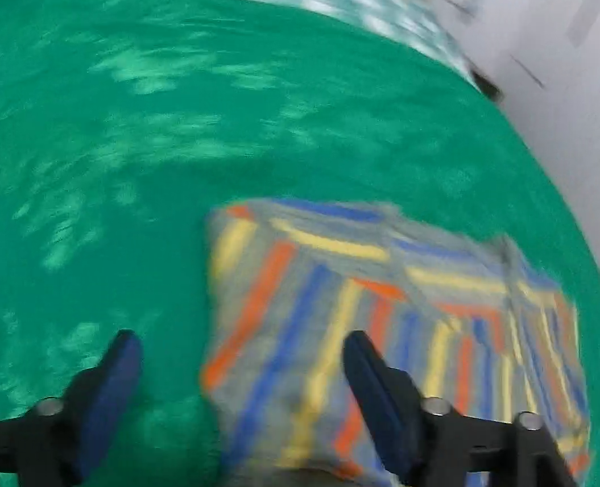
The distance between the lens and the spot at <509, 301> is 32cm.
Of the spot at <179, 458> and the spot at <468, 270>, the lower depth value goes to the spot at <179, 458>.
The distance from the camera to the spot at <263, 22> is 57cm.
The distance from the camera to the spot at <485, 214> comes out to 41cm.
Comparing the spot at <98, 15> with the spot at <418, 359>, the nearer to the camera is the spot at <418, 359>.
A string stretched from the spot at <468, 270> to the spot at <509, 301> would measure 6cm.
